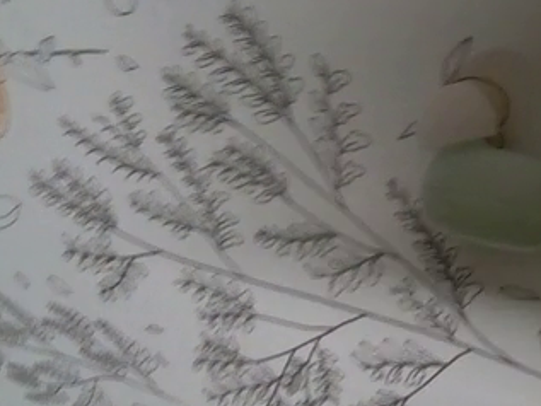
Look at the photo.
### how far is it the earbud near [463, 111] to the point at [412, 389]
Use cm. Leave out the unit.
5.5

### Depth reading at the point at [509, 328]? Use cm. Leave out the unit.
10.8

### Check: the earbud near [463, 111] nearer than 4.9 cm to camera? Return a boolean.
false

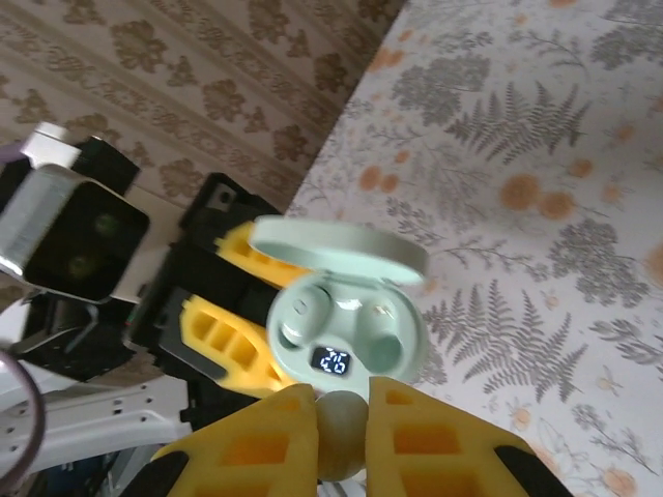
### how far is it the seated earbud near [301, 312] to the lit number display near [334, 360]
Use cm. Leave out the unit.
2.0

### Depth reading at the lit number display near [334, 360]? Use cm. Leave out the unit.
13.7

### Check: the point at [606, 316] nearer than 10 cm to camera? Return a boolean.
false

